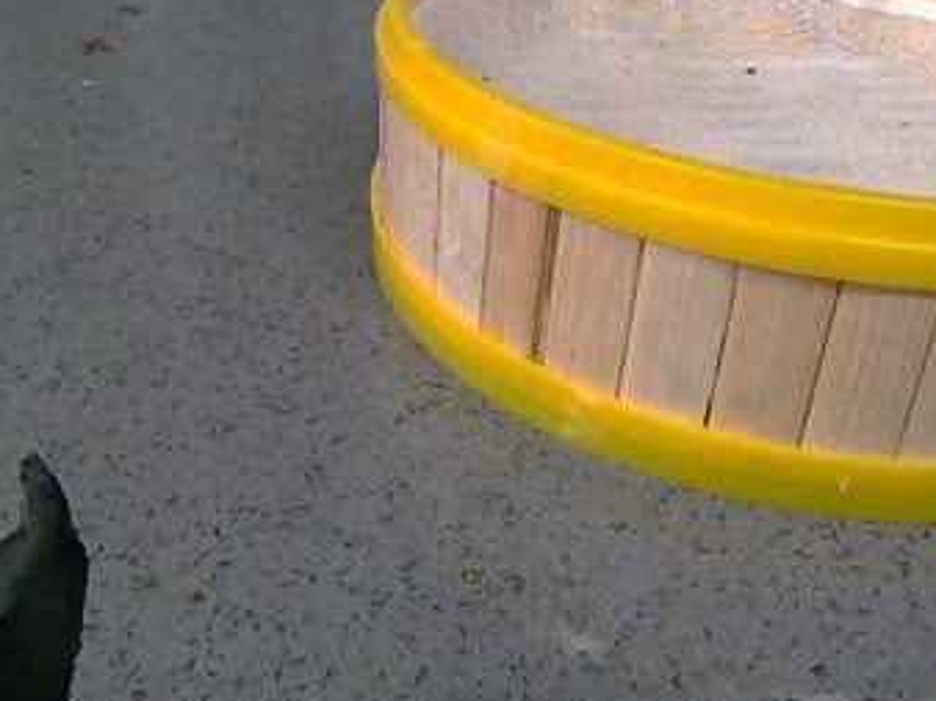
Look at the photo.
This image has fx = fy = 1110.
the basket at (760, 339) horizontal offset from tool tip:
2 in right
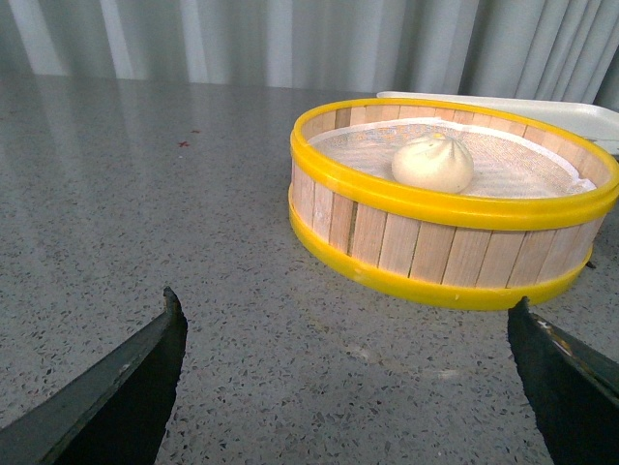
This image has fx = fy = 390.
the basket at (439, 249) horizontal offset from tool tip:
2 in right
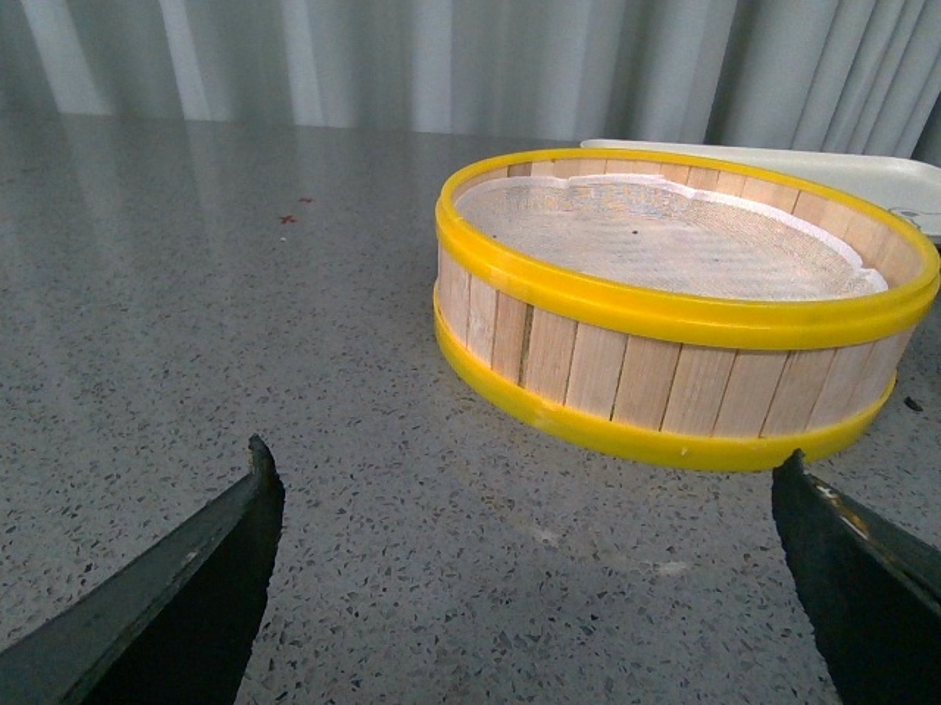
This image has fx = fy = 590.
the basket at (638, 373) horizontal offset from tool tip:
2 in right
